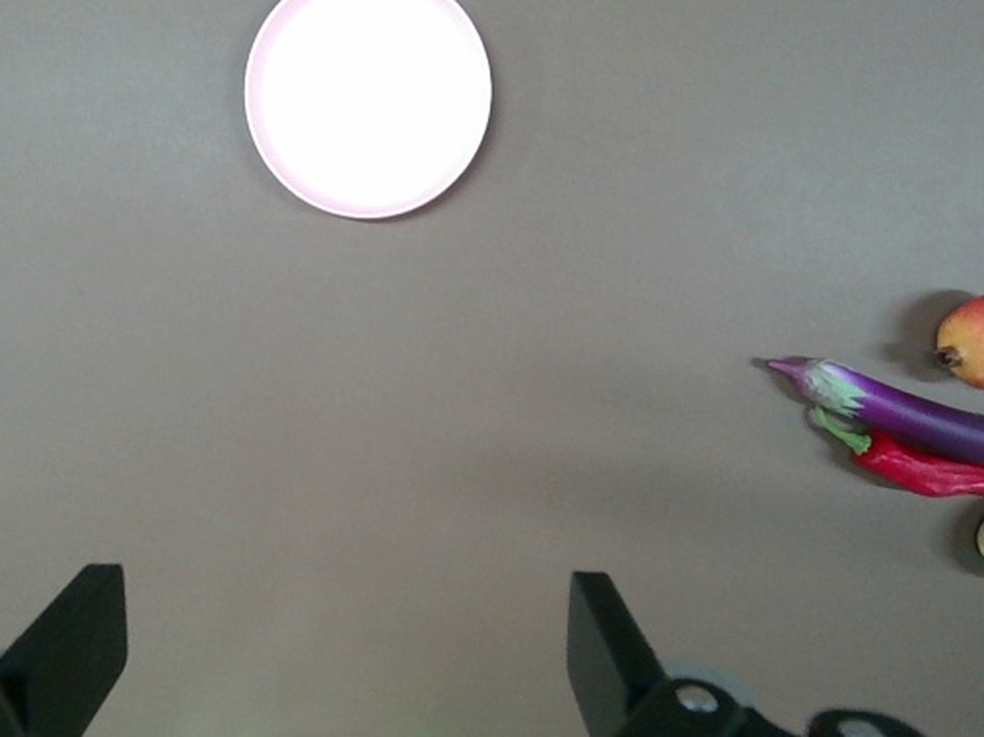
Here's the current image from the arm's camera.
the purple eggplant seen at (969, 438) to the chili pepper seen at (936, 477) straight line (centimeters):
4
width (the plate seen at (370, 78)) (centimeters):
20
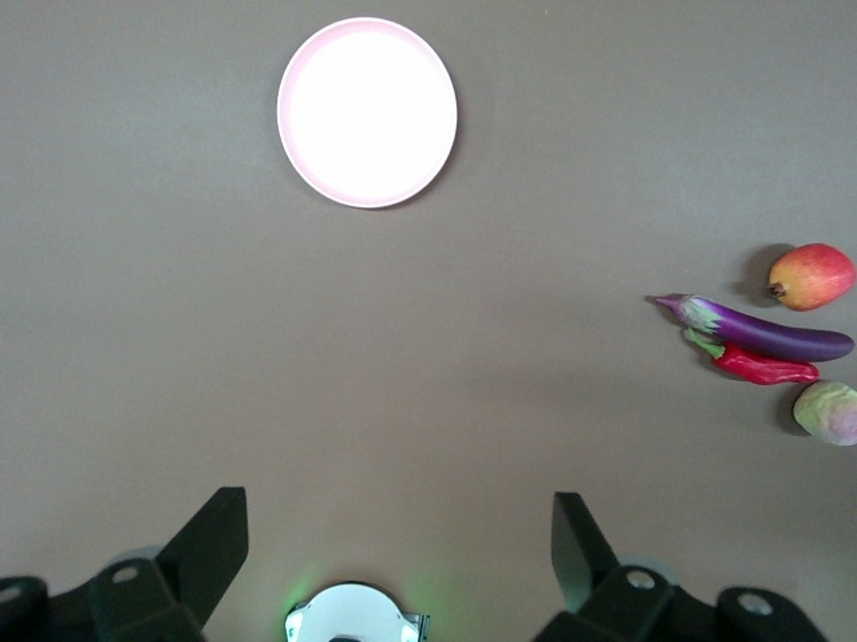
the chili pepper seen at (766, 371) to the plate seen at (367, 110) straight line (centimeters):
57
